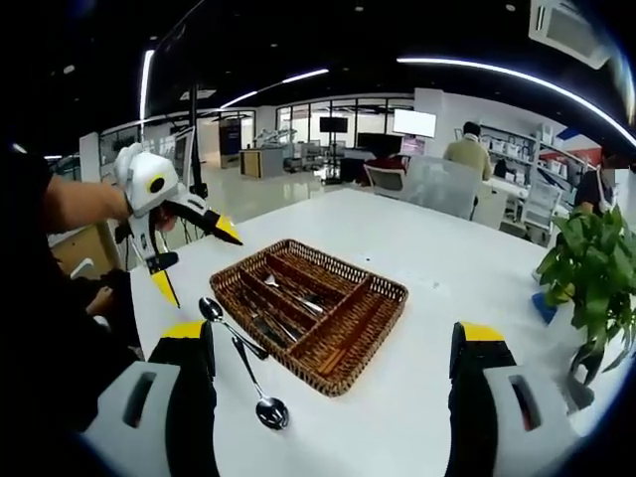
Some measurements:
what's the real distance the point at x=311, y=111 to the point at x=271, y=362 686.7 cm
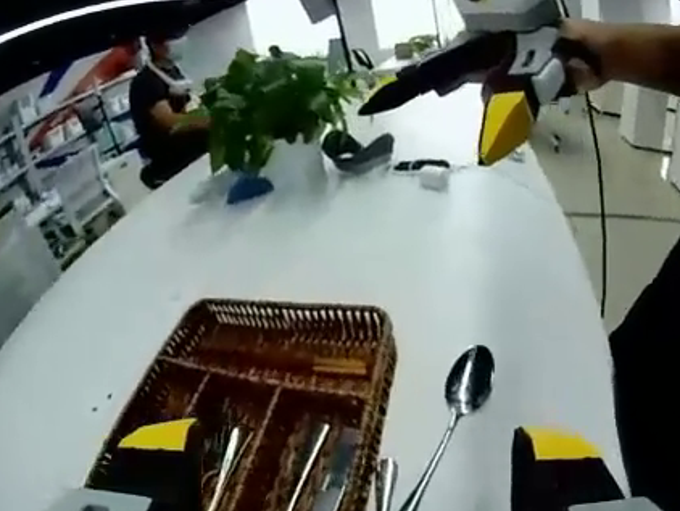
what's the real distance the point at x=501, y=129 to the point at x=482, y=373 21.2 cm
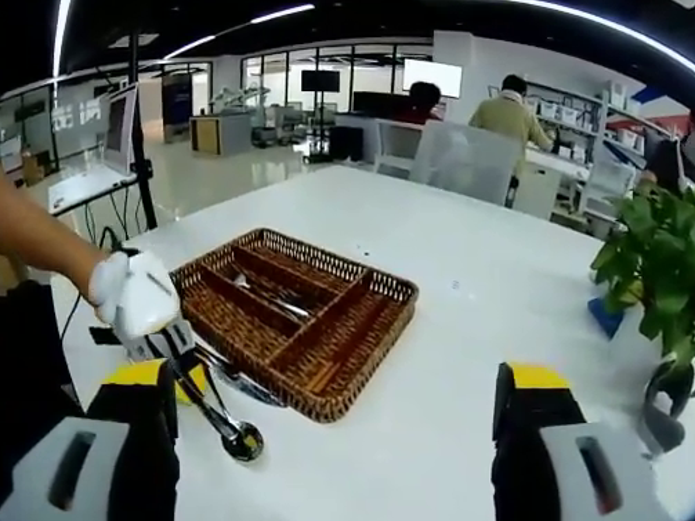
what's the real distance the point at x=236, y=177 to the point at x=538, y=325 399.5 cm
